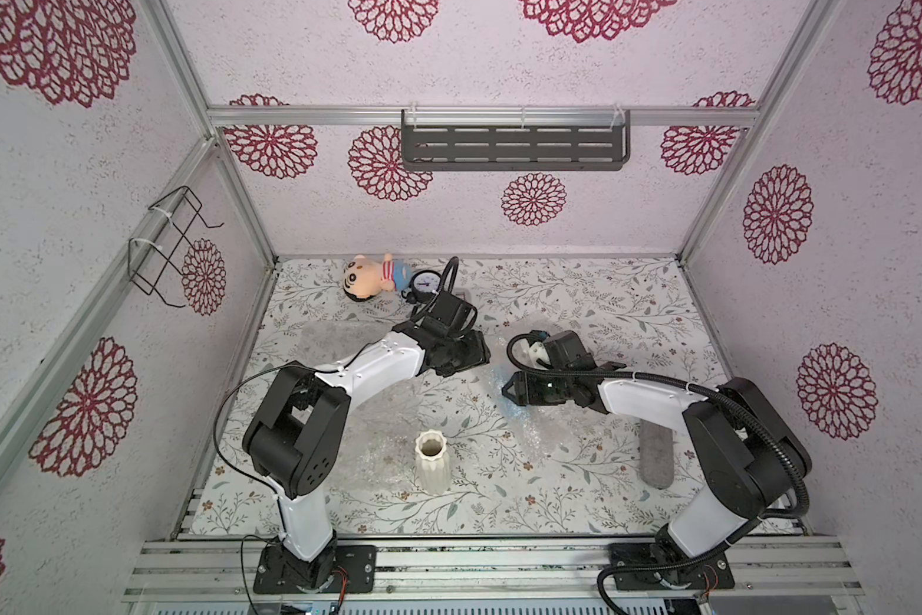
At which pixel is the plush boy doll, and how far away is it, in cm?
(362, 278), 108.9 cm
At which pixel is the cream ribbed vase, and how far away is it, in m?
(433, 471), 0.732 m
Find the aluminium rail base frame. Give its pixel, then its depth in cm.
(162, 569), 76.8 cm
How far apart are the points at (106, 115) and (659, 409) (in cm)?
93.8
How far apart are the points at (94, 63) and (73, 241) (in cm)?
27.9
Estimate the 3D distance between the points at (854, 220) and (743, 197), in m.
0.31
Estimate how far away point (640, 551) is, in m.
0.77
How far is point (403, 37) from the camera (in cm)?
84.5
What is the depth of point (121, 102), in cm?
72.5
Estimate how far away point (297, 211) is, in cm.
116.2
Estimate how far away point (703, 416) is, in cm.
48.1
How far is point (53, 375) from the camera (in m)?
0.58
